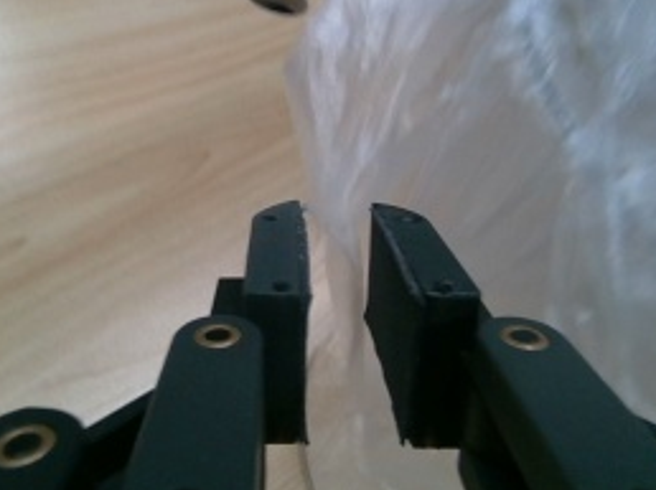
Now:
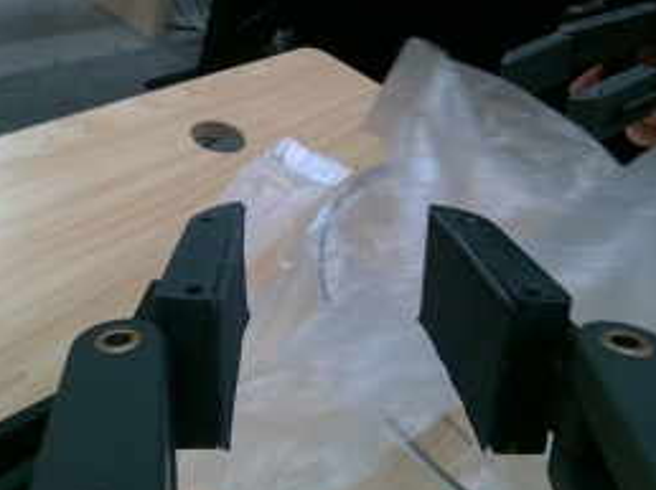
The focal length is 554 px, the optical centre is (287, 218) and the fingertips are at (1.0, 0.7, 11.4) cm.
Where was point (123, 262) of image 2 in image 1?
[155, 123]
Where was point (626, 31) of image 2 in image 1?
out of view
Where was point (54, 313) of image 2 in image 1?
[65, 172]
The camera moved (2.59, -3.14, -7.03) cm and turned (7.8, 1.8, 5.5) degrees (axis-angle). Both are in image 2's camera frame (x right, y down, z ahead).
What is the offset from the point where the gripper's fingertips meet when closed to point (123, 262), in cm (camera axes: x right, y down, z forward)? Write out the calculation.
In image 1: (155, 123)
Lens distortion: small
Without the rotation = (155, 123) rotated by (-7.8, -1.8, -5.5) degrees = (133, 213)
Parallax in y = 213 - 262 = -49 px
Pixels from centre = 213 - 218 = -5 px
Depth = (focal length * move down - pixels from centre * move ahead) / parallax = (554 * (-3.14) - (-5) * (-7.03)) / (-49) = (-1739.56 - 35.15) / (-49) = -1774.71 / (-49) = 36.2 cm
Right of the camera = (x - centre x) * depth / focal length = (123 - 287) * 36.2 / 554 = -10.7 cm
Down from the camera = (y - centre y) * depth / focal length = (262 - 218) * 36.2 / 554 = 2.9 cm
From the fingertips = (right, down, depth) - fingertips = (-10.7, 2.9, 36.2) - (1.0, 0.7, 11.4) = (-11.7, 2.2, 24.8) cm
Between the fingers? no
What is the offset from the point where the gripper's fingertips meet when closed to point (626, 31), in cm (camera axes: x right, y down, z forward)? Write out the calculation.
In image 1: out of view, so can't triangulate
Depth by eye ~ 27.5 cm
Right of the camera ~ 17.0 cm
Down from the camera ~ -9.4 cm
From the fingertips = (right, down, depth) - fingertips = (17.0, -9.4, 27.5) - (1.0, 0.7, 11.4) = (16.0, -10.1, 16.1) cm
Between the fingers? no
